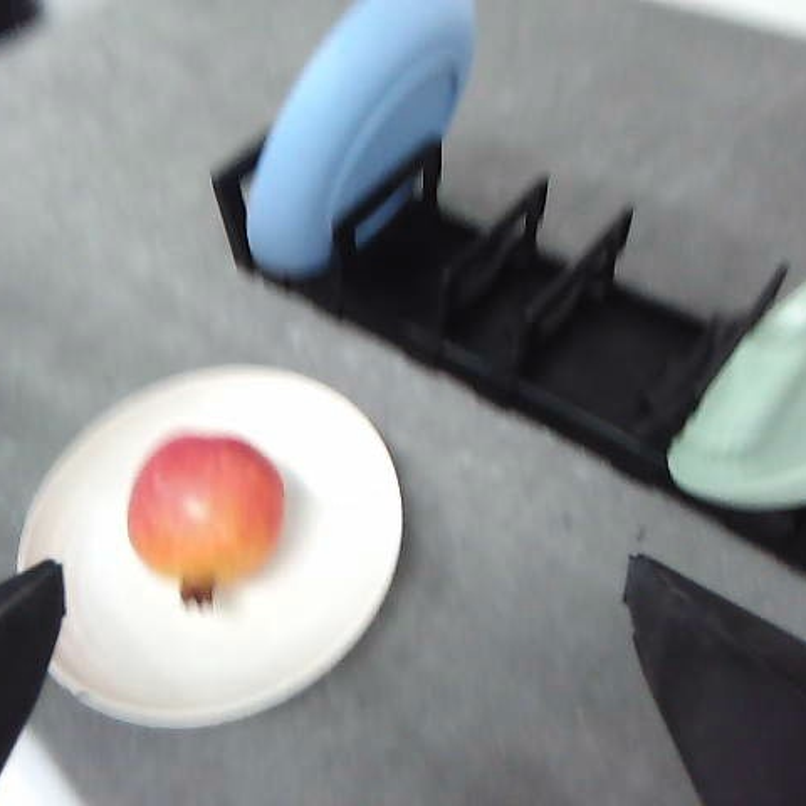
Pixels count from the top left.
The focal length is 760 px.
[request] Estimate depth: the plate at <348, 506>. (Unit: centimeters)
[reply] Looks like 41.4cm.
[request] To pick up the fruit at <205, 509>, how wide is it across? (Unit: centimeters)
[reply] Best guess: 7.8cm.
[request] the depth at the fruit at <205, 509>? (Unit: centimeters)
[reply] 35.9cm.
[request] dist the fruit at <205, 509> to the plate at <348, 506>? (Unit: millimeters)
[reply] Approximately 88mm.
